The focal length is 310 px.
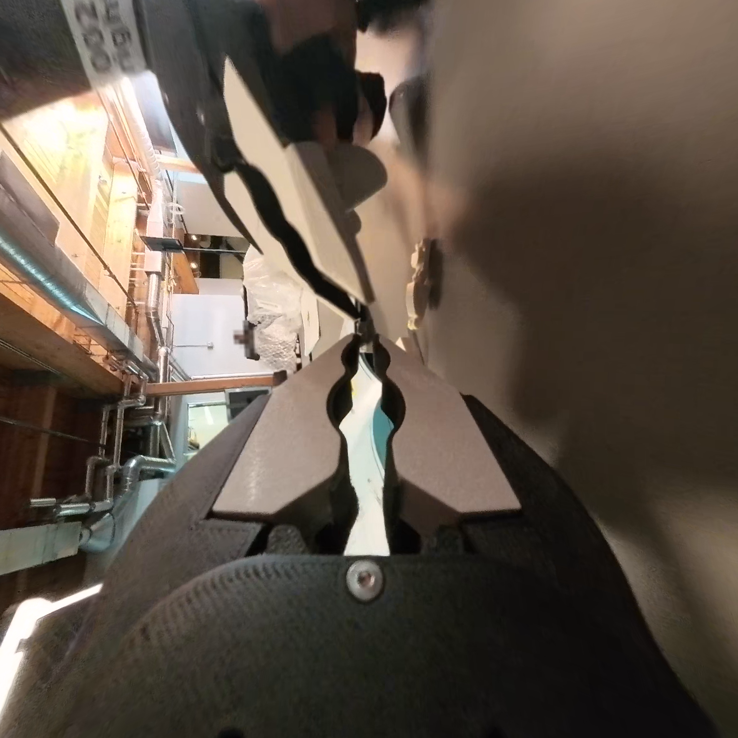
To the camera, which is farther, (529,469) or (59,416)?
(59,416)

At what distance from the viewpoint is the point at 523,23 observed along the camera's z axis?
9.7cm

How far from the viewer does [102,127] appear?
15.415 feet

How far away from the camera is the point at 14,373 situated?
3.32m

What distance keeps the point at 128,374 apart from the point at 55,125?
3504mm

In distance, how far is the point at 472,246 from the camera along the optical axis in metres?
0.13

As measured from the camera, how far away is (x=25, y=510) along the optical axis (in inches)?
115.77

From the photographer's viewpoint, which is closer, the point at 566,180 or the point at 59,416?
the point at 566,180

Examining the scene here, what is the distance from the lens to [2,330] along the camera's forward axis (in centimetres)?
263.2

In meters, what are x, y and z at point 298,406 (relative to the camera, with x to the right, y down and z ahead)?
(-0.021, 0.011, 0.092)

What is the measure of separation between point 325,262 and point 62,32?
13.2cm

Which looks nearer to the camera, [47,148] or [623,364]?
[623,364]

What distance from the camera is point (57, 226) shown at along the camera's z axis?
2.79 m

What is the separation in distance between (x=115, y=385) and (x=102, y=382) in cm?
27.5

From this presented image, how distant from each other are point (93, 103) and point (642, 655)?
7551 millimetres

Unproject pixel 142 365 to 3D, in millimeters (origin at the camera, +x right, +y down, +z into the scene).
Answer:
(-3409, -49, 4659)

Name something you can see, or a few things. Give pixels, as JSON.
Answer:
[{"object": "small grey brick", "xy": [363, 328]}]

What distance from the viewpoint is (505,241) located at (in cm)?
10.9
